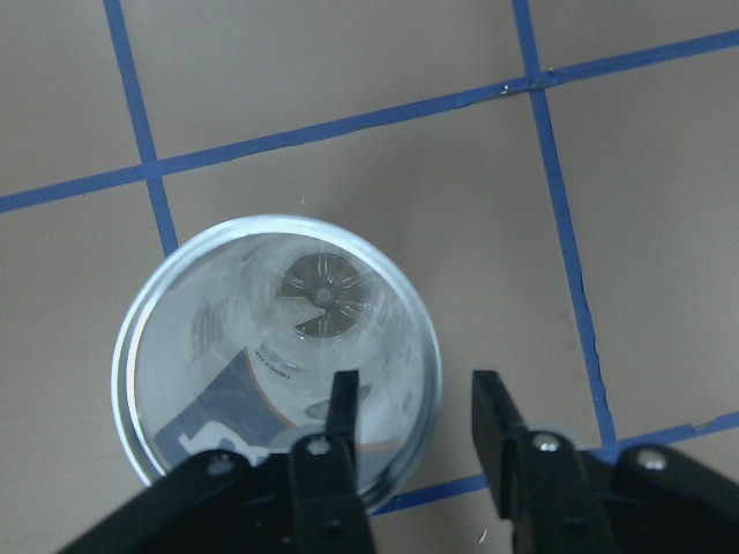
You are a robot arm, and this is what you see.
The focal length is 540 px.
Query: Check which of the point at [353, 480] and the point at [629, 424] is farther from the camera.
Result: the point at [629, 424]
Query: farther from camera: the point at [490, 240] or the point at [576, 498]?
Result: the point at [490, 240]
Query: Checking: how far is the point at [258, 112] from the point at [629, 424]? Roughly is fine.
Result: 0.31 meters
